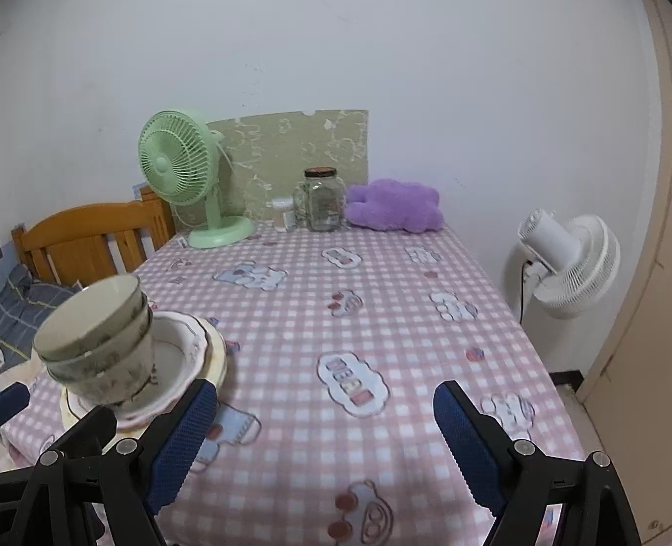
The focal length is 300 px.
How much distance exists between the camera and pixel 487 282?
47.9cm

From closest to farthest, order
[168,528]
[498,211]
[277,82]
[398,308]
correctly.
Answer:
[168,528]
[398,308]
[277,82]
[498,211]

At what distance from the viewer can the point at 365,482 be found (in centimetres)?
20.0

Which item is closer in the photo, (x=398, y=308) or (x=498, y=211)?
(x=398, y=308)

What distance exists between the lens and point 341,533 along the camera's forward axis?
16.0 centimetres

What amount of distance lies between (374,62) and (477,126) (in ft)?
0.967

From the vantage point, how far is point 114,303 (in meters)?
0.251

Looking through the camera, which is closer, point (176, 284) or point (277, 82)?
point (176, 284)

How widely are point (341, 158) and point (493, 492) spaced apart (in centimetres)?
73.8

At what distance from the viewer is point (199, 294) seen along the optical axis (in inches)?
18.20

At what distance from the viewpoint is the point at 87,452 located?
0.260 ft

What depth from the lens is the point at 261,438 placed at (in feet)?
0.782

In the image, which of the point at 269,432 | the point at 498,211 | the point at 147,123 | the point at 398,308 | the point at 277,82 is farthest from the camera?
the point at 498,211

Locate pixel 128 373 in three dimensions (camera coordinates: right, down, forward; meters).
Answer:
(-0.173, 0.080, 0.199)

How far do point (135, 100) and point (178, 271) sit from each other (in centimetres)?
56.3

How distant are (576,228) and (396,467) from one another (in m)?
0.738

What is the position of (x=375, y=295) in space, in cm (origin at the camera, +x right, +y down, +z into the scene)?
(5.8, 3.3, 44.8)

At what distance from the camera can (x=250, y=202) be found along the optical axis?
771 millimetres

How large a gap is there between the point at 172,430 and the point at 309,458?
0.608 feet

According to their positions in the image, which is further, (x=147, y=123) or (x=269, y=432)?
(x=147, y=123)

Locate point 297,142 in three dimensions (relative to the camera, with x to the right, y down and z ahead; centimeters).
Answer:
(-9.0, -32.3, 69.7)

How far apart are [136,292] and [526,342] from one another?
0.445 m

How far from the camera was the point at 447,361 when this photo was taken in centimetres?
32.2
